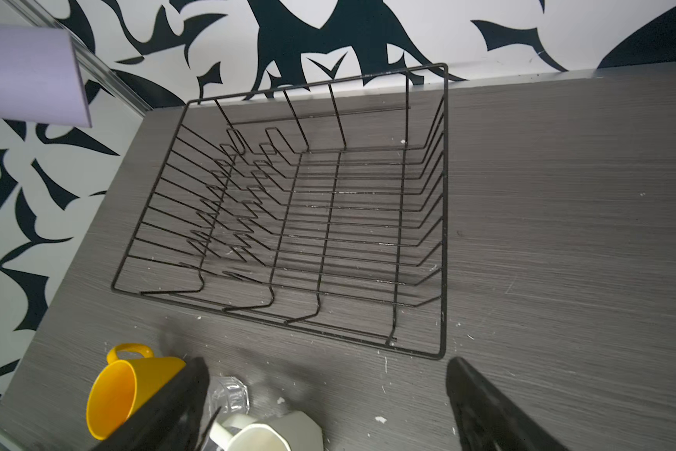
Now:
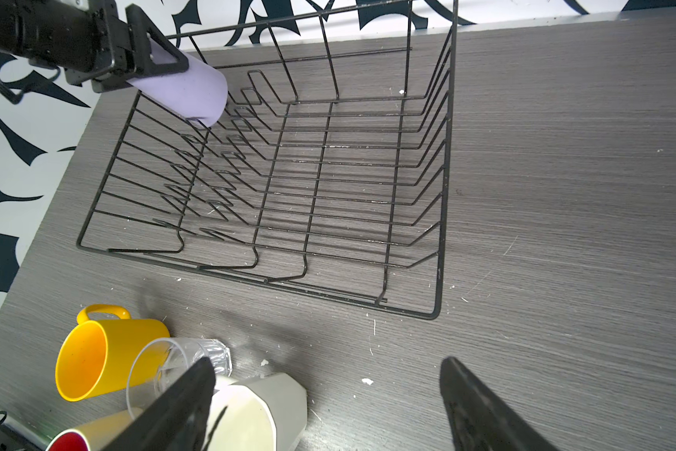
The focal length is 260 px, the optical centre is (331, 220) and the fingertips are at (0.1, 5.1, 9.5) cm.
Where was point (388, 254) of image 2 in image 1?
[396, 293]
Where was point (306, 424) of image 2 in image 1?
out of view
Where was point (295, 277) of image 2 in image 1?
[310, 316]
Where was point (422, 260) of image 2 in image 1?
[429, 299]
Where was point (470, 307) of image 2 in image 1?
[477, 345]
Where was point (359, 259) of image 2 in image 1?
[369, 298]
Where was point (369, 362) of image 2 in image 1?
[381, 400]
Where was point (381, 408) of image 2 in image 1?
[395, 447]
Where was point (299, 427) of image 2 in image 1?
out of view
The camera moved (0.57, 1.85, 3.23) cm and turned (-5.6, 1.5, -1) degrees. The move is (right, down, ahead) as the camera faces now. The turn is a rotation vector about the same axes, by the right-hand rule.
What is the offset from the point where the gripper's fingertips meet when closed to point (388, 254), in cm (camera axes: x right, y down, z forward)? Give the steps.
In image 1: (396, 293)
Lens distortion: small, but non-square pixels can throw off triangulation
Depth by eye ≈ 32.8 cm
Right of the camera ≈ 7.2 cm
Down from the camera ≈ 4.0 cm
From the fingertips = (right, down, depth) − fingertips = (7.2, 4.0, 32.8) − (0.1, 5.1, 9.5) = (7.1, -1.1, 23.3) cm
Is that point where the fingertips would close? no
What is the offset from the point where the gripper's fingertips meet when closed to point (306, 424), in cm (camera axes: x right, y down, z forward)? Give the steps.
In image 1: out of view, so can't triangulate
Depth by eye ≈ 28.4 cm
Right of the camera ≈ -2.7 cm
Down from the camera ≈ 20.7 cm
From the fingertips = (right, down, depth) − fingertips = (-2.7, 20.7, 28.4) − (0.1, 5.1, 9.5) = (-2.8, 15.6, 18.9) cm
Is that point where the fingertips would close? no
